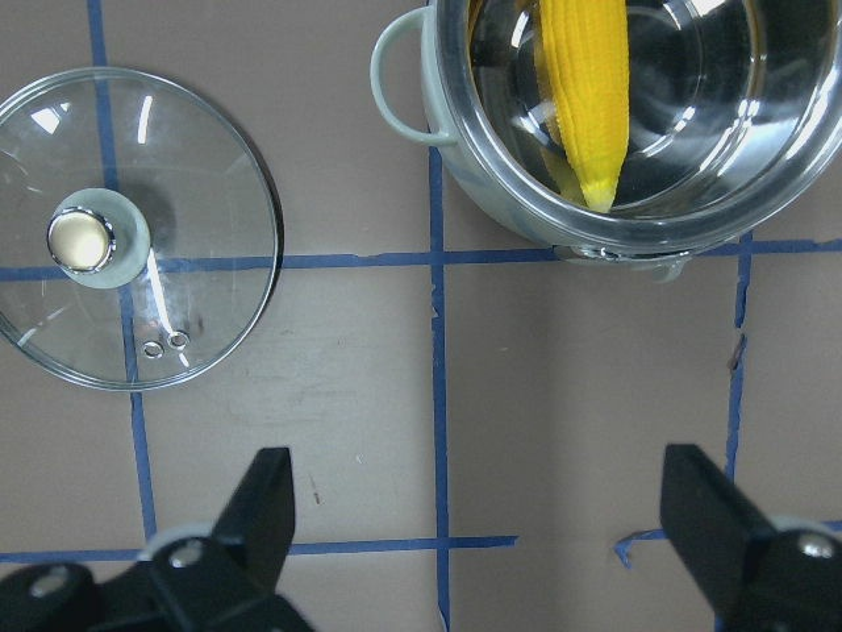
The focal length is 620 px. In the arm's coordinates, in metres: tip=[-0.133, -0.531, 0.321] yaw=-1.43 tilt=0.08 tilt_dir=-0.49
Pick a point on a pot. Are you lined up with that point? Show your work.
Pot: at (734, 99)
Going straight down, the gripper lands at: (436, 305)
Offset right in the image: about 0.190 m
Offset up in the image: about 0.138 m
Image right, in the arm's axes = (cos(yaw), sin(yaw)) = (cos(-1.43), sin(-1.43)) = (0.140, -0.990)
Image up, in the arm's axes = (-sin(yaw), cos(yaw)) = (0.990, 0.140)
Move = offset right * image right + offset up * image up = 0.190 * (0.140, -0.990) + 0.138 * (0.990, 0.140) = (0.163, -0.169) m
Target = tip + move = (-0.133, -0.531) + (0.163, -0.169) = (0.030, -0.700) m
Length of the move = sqrt(0.163^2 + (-0.169)^2) = 0.235 m
Lined up (within 0.02 m)? 0.235 >= 0.02, so no
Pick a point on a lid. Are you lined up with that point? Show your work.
Lid: at (141, 211)
Going straight down, the gripper lands at: (436, 305)
Offset right in the image: about -0.219 m
Offset up in the image: about 0.077 m
Image right, in the arm's axes = (cos(yaw), sin(yaw)) = (cos(-1.43), sin(-1.43)) = (0.140, -0.990)
Image up, in the arm's axes = (-sin(yaw), cos(yaw)) = (0.990, 0.140)
Move = offset right * image right + offset up * image up = -0.219 * (0.140, -0.990) + 0.077 * (0.990, 0.140) = (0.046, 0.228) m
Target = tip + move = (-0.133, -0.531) + (0.046, 0.228) = (-0.087, -0.303) m
Length of the move = sqrt(0.046^2 + 0.228^2) = 0.233 m
Lined up (within 0.02 m)? 0.233 >= 0.02, so no
